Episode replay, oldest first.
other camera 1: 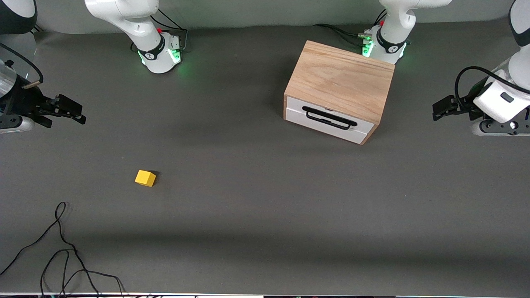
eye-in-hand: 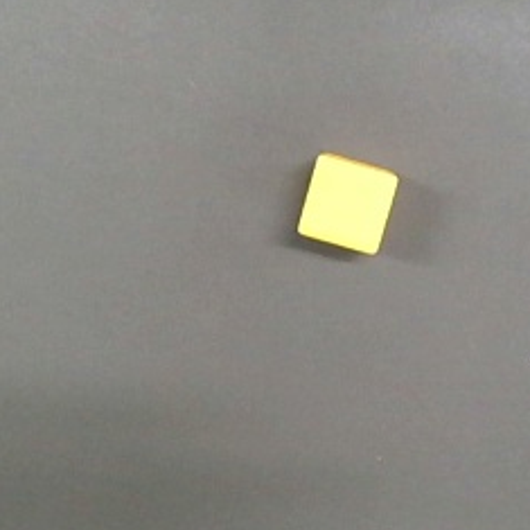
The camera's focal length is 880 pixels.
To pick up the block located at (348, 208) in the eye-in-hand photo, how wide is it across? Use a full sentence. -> In reality, the block located at (348, 208) in the eye-in-hand photo is 2.1 in wide.
